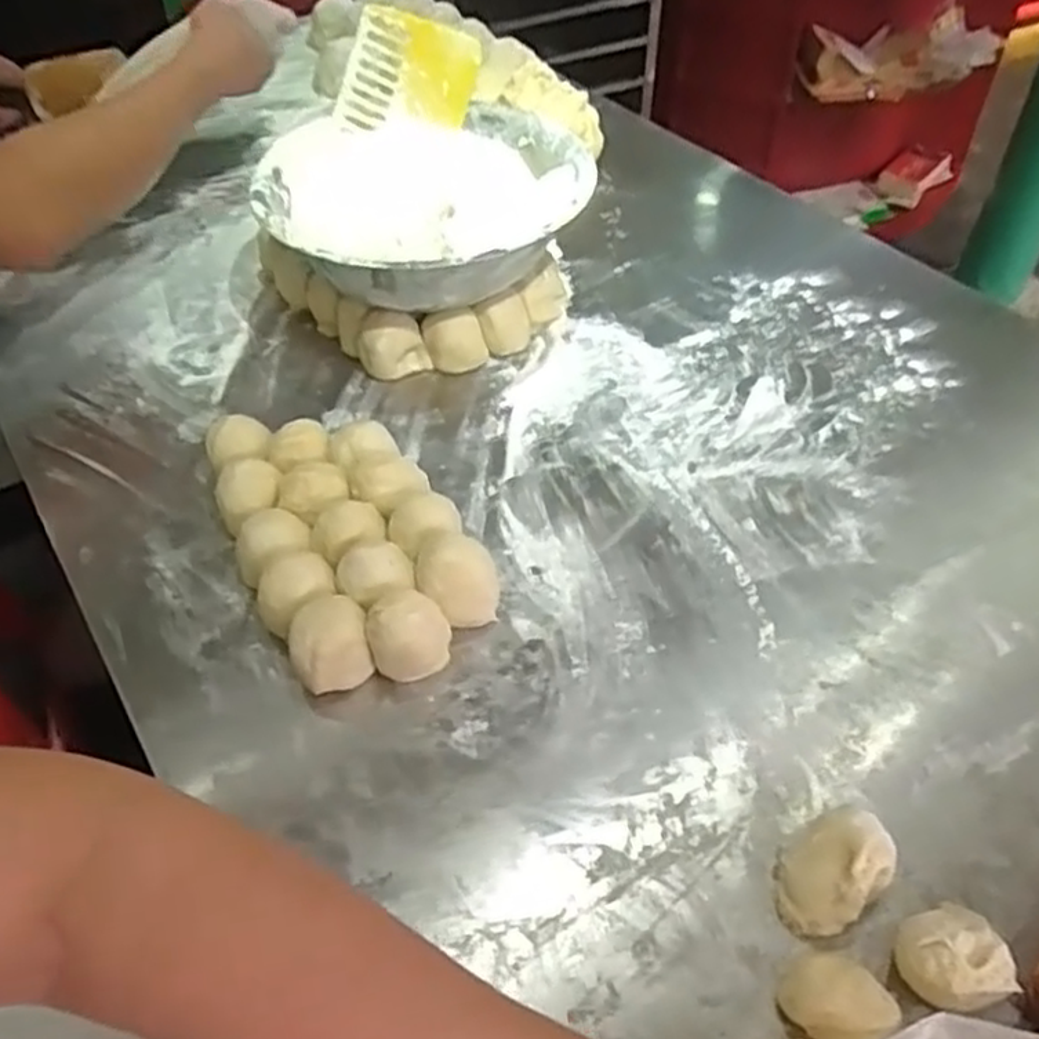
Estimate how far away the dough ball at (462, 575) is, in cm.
59.4
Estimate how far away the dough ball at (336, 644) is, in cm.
57.4
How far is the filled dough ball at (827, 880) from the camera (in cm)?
46.7
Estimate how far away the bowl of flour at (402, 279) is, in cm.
78.3
